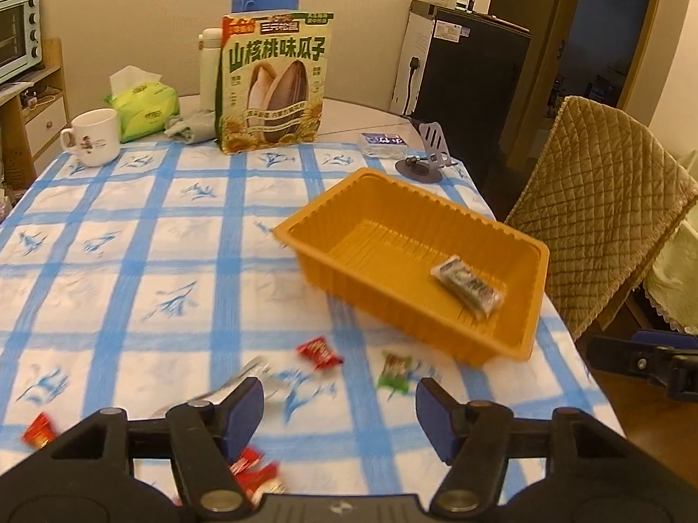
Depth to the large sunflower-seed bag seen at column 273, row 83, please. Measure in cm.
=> 60.8 cm
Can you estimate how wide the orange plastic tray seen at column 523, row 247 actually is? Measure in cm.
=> 27.6 cm
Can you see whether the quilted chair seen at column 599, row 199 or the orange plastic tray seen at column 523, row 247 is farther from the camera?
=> the quilted chair
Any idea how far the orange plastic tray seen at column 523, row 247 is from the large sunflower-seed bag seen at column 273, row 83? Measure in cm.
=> 47.0 cm
